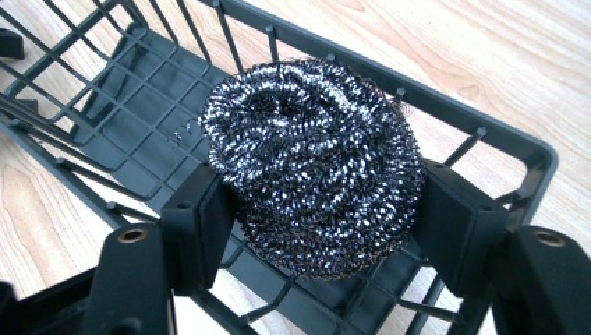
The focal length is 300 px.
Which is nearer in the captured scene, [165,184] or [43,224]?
[165,184]

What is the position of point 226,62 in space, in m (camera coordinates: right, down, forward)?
(-0.053, -0.082, 0.236)

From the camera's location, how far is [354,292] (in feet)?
0.478

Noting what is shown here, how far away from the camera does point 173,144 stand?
0.578ft

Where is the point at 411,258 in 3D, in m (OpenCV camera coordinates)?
(0.055, 0.043, 0.142)

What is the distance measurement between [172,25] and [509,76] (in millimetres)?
264

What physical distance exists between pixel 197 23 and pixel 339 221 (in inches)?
9.45

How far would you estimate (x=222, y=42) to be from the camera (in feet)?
0.798

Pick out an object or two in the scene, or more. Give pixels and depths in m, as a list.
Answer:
- basket (446, 110): 0.095 m
- scourer (314, 147): 0.074 m

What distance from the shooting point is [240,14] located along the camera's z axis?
120 millimetres

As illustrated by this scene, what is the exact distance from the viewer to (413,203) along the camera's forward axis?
0.082m

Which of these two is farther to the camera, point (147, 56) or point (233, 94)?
point (147, 56)

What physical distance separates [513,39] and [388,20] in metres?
0.092

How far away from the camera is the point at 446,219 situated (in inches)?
3.01

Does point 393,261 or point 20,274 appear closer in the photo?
point 393,261

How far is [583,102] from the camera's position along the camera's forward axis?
19.9 cm

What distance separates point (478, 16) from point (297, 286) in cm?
24.1

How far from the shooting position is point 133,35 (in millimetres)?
203
